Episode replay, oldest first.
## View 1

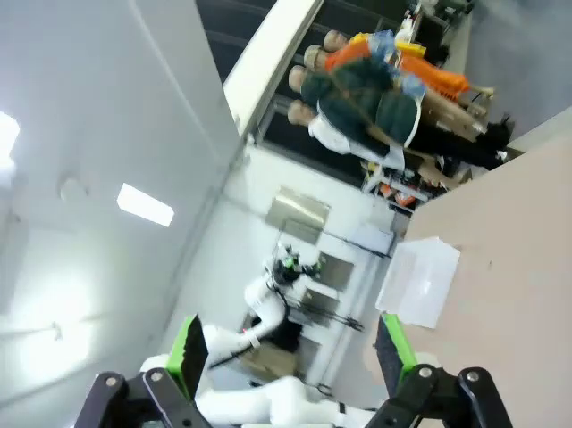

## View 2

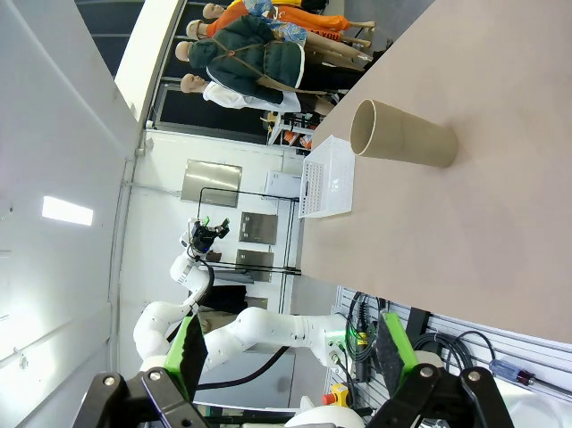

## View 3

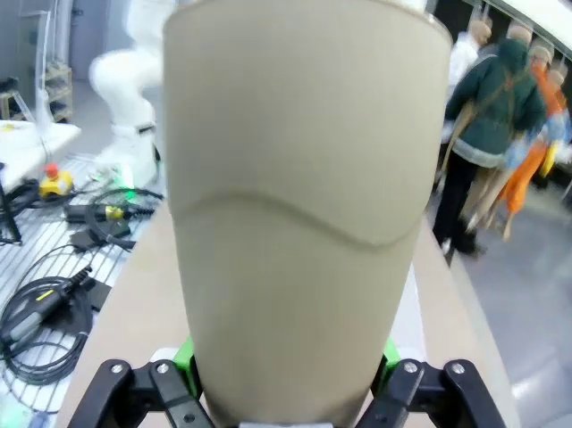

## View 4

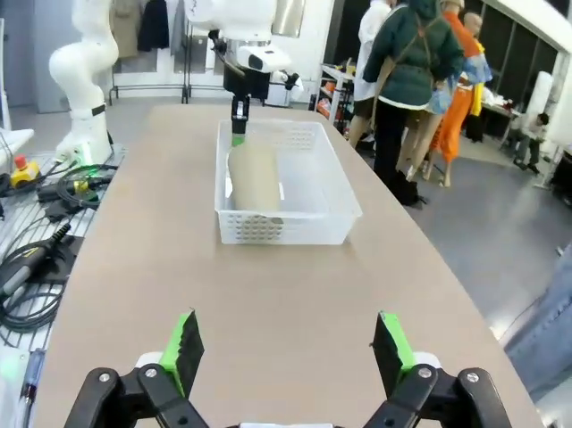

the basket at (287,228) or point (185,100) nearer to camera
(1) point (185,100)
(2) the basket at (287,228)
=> (2) the basket at (287,228)
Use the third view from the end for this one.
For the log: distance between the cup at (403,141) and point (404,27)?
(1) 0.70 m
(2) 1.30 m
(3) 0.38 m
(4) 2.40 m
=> (4) 2.40 m
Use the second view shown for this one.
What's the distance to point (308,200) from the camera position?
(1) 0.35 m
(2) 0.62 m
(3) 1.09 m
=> (3) 1.09 m
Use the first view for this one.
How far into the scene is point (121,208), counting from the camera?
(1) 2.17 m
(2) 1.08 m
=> (1) 2.17 m
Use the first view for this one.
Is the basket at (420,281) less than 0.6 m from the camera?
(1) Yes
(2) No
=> (2) No
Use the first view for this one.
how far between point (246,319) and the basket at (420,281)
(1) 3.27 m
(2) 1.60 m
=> (1) 3.27 m
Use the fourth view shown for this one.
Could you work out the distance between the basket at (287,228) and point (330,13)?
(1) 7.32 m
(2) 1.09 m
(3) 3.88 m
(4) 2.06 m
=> (3) 3.88 m
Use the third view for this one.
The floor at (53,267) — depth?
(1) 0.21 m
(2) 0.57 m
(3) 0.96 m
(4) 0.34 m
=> (2) 0.57 m
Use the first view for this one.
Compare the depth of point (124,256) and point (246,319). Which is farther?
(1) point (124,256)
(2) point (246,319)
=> (2) point (246,319)
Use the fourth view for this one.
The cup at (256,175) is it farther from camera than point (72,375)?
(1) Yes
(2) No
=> (1) Yes
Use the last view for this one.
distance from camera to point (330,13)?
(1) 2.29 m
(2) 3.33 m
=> (2) 3.33 m
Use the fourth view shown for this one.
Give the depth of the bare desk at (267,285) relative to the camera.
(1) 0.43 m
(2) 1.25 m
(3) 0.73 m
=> (1) 0.43 m
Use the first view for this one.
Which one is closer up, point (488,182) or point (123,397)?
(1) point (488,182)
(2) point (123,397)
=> (2) point (123,397)
